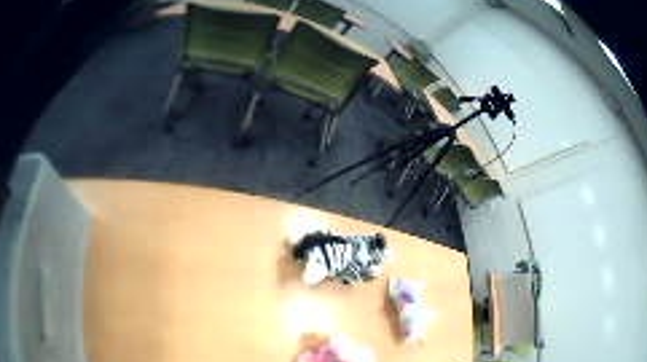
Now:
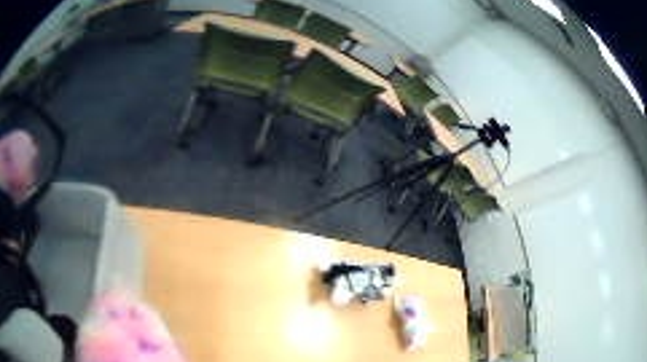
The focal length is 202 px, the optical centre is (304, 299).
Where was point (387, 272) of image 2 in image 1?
[376, 244]
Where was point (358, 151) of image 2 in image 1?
[354, 133]
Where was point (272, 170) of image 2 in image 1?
[260, 151]
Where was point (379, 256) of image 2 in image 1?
[368, 229]
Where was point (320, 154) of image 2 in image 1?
[313, 135]
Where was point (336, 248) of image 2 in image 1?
[315, 217]
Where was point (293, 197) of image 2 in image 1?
[283, 178]
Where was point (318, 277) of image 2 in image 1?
[288, 250]
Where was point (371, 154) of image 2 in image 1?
[369, 136]
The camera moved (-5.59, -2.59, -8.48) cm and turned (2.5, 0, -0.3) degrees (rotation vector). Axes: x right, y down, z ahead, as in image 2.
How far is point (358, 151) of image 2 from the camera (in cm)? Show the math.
Same point in image 1: (354, 133)
Lens distortion: too large to triangulate
Depth ≈ 174.1 cm
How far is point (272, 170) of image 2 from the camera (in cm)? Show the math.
Same point in image 1: (260, 151)
Lens distortion: too large to triangulate
Depth ≈ 126.9 cm
